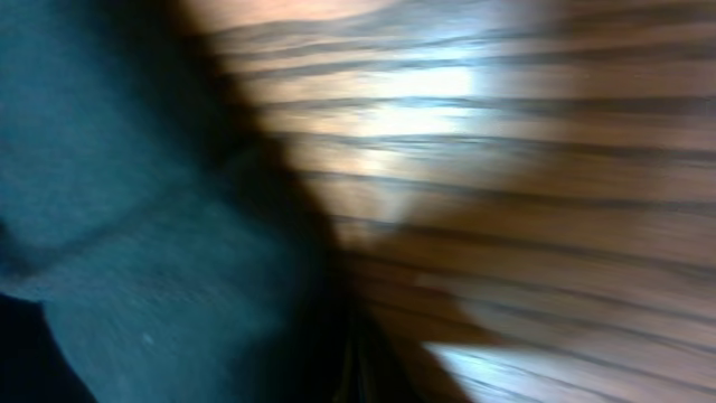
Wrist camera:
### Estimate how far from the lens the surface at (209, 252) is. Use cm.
8.9 centimeters.

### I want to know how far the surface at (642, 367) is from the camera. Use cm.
7.0 centimeters.

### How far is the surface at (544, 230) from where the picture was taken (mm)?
67 millimeters.

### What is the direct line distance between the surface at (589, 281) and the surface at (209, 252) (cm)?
8.2 centimeters.

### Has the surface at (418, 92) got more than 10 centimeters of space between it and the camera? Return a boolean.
False

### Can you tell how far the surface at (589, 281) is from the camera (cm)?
6.7 centimeters.

